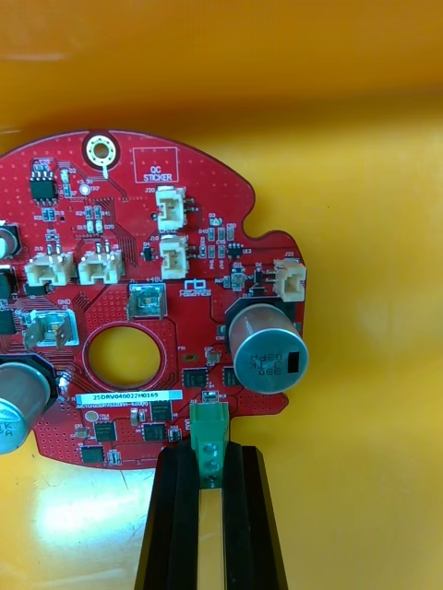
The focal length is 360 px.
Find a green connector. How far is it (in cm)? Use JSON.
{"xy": [208, 432], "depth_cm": 9.3}
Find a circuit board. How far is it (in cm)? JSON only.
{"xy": [139, 305], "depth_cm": 8.8}
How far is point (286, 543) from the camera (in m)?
0.12
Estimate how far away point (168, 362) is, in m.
0.10
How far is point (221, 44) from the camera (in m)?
0.09
